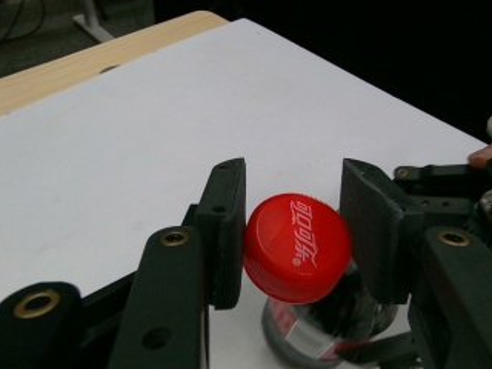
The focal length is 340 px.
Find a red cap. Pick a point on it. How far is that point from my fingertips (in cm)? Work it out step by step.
Where the fingertips would meet: pixel (300, 190), depth ≈ 11.2 cm
Red cap: pixel (295, 248), depth ≈ 8.8 cm
Ahead = object depth − fingertip depth = 8.8 − 11.2 = -2.4 cm
Right of the fingertips ≈ -0.3 cm
Down from the fingertips ≈ 1.5 cm
Straight-line distance = √(ahead² + right² + down²) = √((-2.4)² + (-0.3)² + 1.5²) = 2.8 cm
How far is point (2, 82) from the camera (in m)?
0.410
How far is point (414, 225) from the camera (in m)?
0.079
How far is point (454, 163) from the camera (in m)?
0.426
